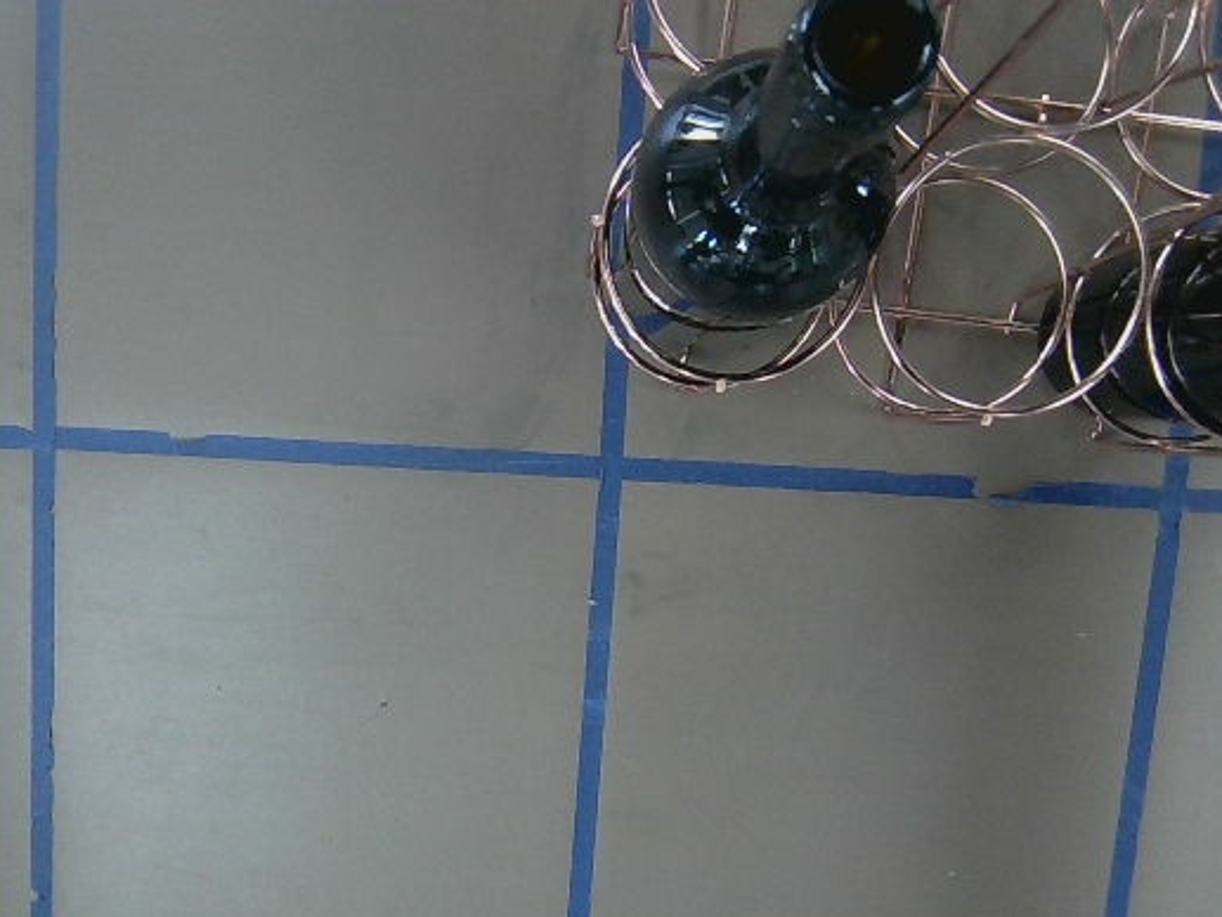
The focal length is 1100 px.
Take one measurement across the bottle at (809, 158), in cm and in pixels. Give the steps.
Real span ≈ 6.6 cm
Edges: (657, 114), (895, 184)
Span in the image = √((895 − 657)² + (184 − 114)²) = 248 px
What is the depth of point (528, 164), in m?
0.454
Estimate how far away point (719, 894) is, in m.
0.491
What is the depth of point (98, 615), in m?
0.484
